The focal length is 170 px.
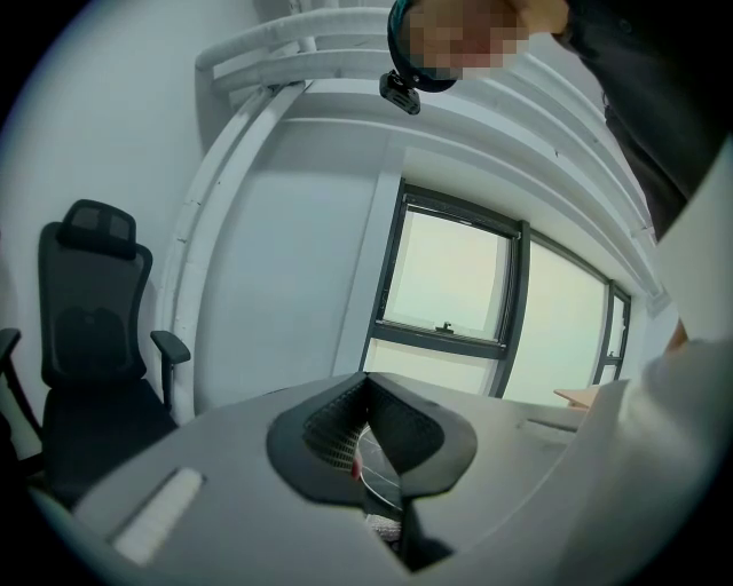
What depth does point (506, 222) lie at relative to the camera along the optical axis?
94.7cm

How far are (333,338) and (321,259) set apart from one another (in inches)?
12.54

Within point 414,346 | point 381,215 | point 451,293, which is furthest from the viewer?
point 451,293

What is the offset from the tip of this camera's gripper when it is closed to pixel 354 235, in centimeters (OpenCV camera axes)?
(-5.5, -27.7, 56.6)

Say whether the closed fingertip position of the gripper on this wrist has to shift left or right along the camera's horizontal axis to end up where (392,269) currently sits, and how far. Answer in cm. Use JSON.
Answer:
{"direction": "right", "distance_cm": 13.9}

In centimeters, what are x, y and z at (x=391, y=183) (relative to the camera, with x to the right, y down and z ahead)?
(10.8, -46.4, 67.4)

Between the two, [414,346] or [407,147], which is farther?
[414,346]

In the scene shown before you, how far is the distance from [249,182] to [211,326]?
76.6 centimetres

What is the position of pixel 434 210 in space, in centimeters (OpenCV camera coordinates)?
(42.0, -49.4, 96.1)

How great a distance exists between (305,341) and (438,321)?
771mm

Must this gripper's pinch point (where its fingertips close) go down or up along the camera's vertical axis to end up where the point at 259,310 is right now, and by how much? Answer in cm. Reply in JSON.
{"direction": "down", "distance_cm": 3.5}

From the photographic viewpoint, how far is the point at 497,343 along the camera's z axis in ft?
3.01

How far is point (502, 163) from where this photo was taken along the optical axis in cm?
68.2

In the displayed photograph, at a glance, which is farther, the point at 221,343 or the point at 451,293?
the point at 451,293

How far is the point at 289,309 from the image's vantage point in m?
0.67

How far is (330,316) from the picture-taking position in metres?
0.66

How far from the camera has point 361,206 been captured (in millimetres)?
683

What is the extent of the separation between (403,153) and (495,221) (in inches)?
29.25

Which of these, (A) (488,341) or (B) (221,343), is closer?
(B) (221,343)

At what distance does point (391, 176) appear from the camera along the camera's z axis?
677 mm

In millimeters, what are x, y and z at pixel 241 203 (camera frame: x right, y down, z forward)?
(-636, -446, 710)

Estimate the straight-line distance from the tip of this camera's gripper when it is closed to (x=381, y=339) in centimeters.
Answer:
85.6

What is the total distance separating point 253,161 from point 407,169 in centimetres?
87.1

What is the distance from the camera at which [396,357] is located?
0.98 m

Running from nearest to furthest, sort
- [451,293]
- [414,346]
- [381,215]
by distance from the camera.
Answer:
1. [381,215]
2. [414,346]
3. [451,293]

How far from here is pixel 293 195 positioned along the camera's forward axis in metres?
0.70

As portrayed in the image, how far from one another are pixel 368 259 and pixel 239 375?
0.80 m
